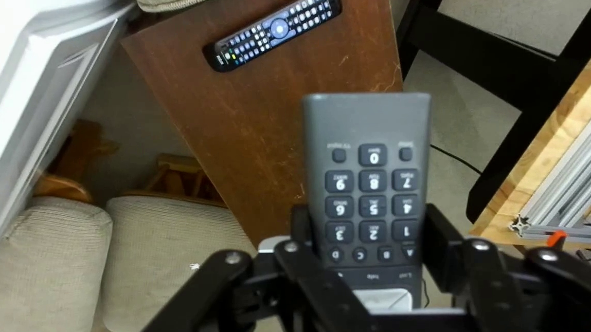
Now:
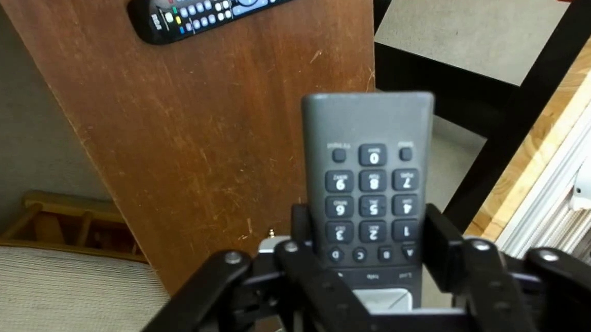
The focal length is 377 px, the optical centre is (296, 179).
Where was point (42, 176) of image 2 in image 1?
[168, 143]
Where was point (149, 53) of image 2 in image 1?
[219, 76]
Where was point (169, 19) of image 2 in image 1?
[228, 57]
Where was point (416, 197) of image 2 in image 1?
moved
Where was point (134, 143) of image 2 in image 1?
[214, 135]
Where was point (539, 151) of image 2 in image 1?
[562, 127]
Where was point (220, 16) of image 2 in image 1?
[262, 49]
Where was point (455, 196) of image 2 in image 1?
[490, 164]
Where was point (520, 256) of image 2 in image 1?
[550, 220]
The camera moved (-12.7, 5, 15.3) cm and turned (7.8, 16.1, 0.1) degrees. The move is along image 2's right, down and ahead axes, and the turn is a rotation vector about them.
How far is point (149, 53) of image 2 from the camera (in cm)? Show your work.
Match in image 1: (219, 76)
Lens distortion: small
With the camera's turn undone = (219, 76) rotated by (-7.8, -16.1, -0.1) degrees = (102, 122)
Parallax in y = 122 - 53 = 69 px
Pixels from centre = 122 - 179 = -57 px
Depth = (focal length * move down - pixels from centre * move ahead) / parallax = (377 * 5 - (-57) * 15.3) / 69 = (1885 - (-872.1)) / 69 = 2757.1 / 69 = 40.0 cm
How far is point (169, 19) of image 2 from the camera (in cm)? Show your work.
Match in image 1: (228, 57)
Lens distortion: small
With the camera's turn undone = (228, 57) rotated by (-7.8, -16.1, -0.1) degrees = (114, 103)
Parallax in y = 103 - 19 = 84 px
Pixels from centre = 103 - 179 = -76 px
Depth = (focal length * move down - pixels from centre * move ahead) / parallax = (377 * 5 - (-76) * 15.3) / 84 = (1885 - (-1162.8)) / 84 = 3047.8 / 84 = 36.3 cm
